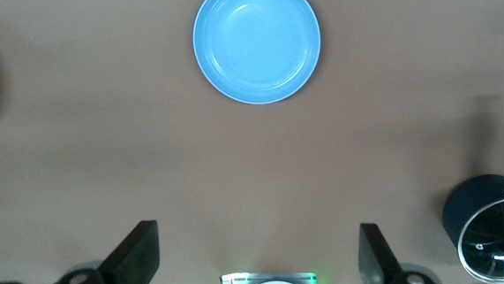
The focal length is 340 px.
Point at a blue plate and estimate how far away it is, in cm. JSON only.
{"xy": [256, 25], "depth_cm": 53.9}
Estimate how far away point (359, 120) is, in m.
0.587
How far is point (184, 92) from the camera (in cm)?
58.5
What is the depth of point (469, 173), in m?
0.609
